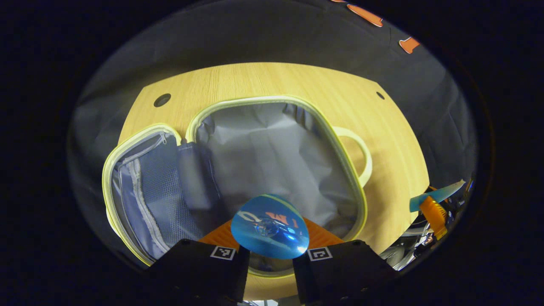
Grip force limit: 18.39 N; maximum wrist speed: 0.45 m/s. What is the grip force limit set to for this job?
18.39 N

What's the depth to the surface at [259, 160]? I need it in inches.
9.9 inches

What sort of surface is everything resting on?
A light wooden tabletop

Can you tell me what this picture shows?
A wide-angle view from above a gripper shows a shiny blue object held over an open grey-lined case with pale yellow edges, on a light wooden table.

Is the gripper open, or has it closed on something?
It is closed around a shiny blue object.

